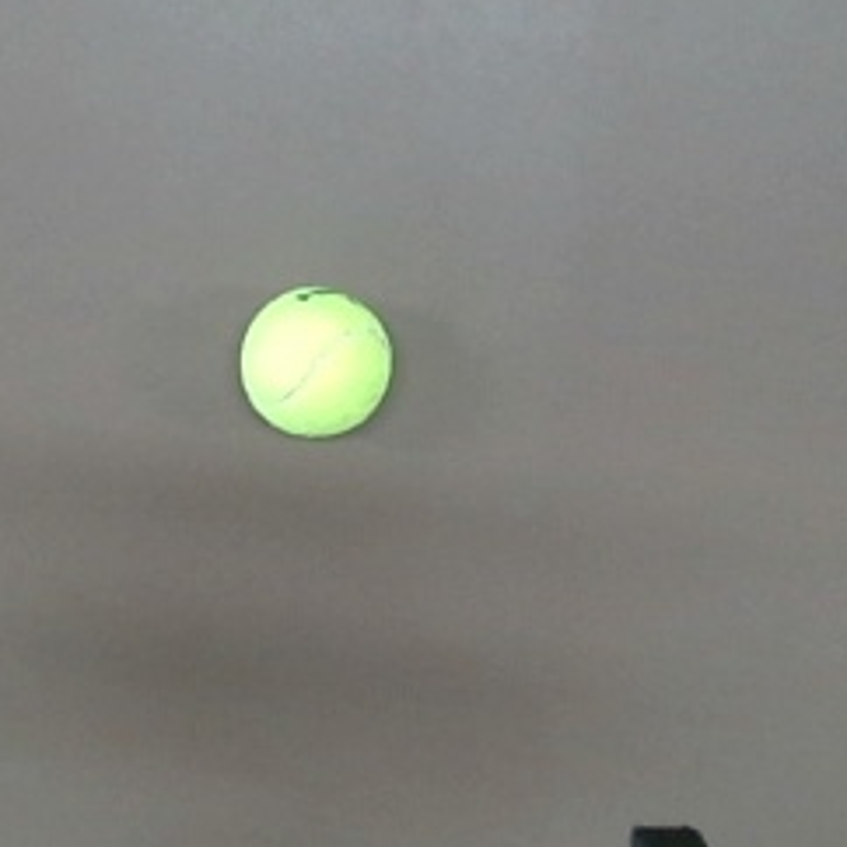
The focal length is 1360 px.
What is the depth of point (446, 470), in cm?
63.4
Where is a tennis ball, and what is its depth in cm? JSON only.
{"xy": [320, 355], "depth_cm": 58.7}
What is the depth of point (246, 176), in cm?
61.7
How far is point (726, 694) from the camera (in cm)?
64.4
